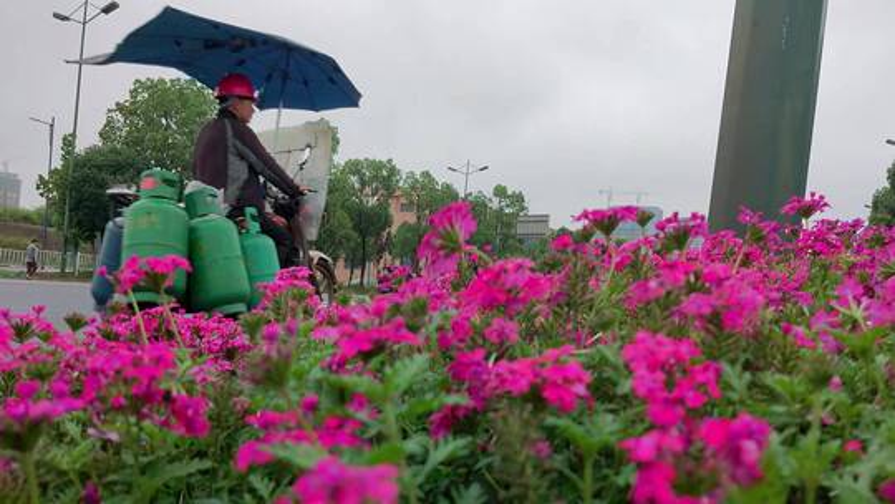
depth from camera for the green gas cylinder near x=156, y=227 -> about 432 cm
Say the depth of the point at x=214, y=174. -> about 529 cm
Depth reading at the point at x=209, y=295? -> about 446 cm
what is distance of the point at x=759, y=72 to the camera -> about 460 cm
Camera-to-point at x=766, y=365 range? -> about 273 cm
